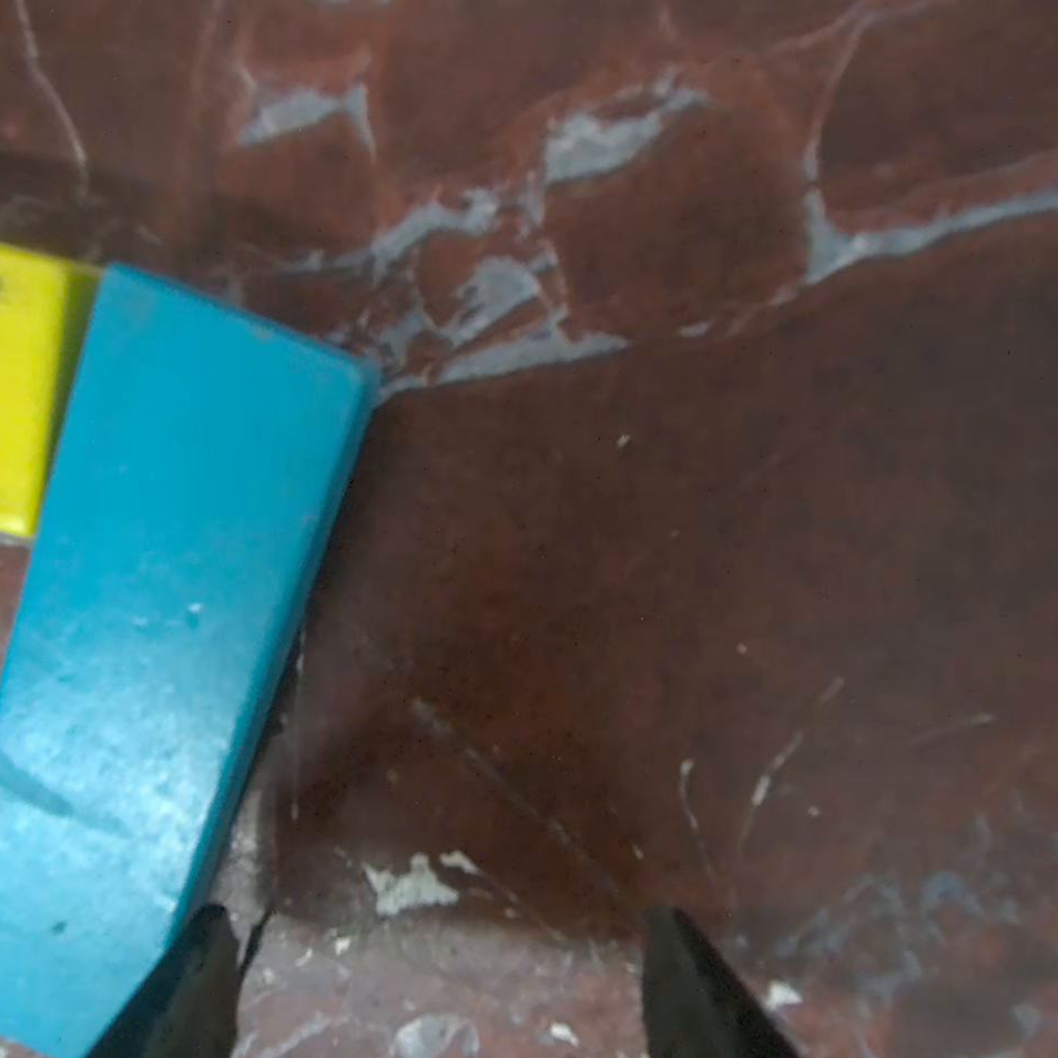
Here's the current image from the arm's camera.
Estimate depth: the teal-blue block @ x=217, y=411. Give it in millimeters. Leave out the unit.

79

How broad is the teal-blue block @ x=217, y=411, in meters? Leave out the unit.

0.030

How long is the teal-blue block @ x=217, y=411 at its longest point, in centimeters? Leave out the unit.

8.9

